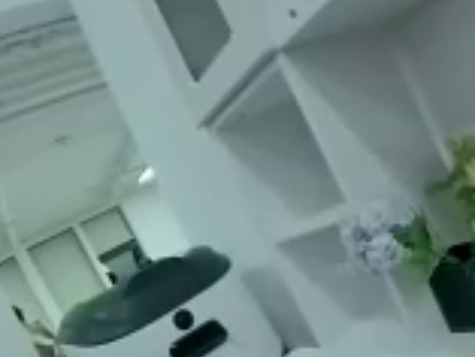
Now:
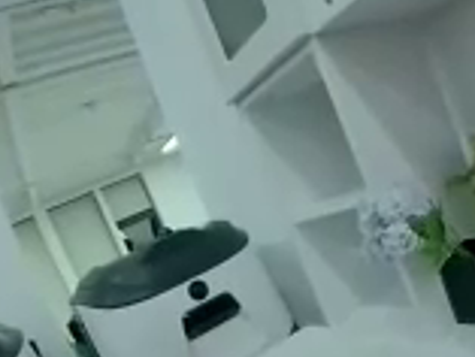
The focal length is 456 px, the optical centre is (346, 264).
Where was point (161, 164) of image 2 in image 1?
[139, 195]
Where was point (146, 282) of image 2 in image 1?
[129, 316]
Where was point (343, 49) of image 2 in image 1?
[311, 63]
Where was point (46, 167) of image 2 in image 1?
[23, 206]
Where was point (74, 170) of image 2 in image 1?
[51, 207]
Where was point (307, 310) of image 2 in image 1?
[296, 331]
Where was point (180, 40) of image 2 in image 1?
[147, 68]
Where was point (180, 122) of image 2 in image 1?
[152, 150]
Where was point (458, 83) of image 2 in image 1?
[430, 88]
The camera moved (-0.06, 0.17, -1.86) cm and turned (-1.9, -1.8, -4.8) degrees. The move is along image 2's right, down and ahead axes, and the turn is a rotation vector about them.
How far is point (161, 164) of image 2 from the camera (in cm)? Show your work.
In image 1: (139, 195)
Lens distortion: too large to triangulate
Depth by eye ≈ 452.9 cm
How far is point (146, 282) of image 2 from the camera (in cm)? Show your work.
In image 1: (129, 316)
Lens distortion: too large to triangulate
Depth by eye ≈ 111.6 cm
